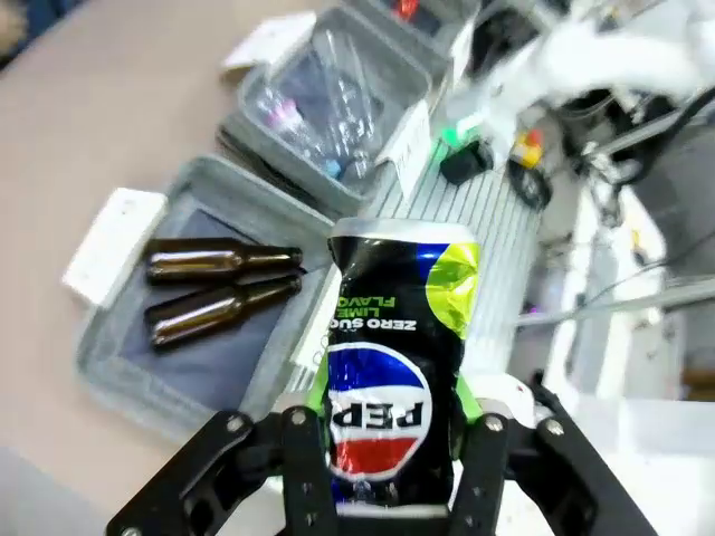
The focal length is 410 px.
I want the one farther from the camera, the point at (117, 104) or the black crushed can at (391, 370). It would be the point at (117, 104).
Can you measure the point at (30, 131) to the black crushed can at (391, 370)? Close to 57.0 centimeters.
Distance between the point at (132, 376) and the point at (117, 104) please Looks like 38.5 centimeters.
From where this photo was taken, how far away is the point at (156, 380)? Roughly 41.4 centimeters from the viewpoint.
Roughly how far is the point at (143, 334) from the point at (156, 380) in the actual scene? approx 5.5 centimeters
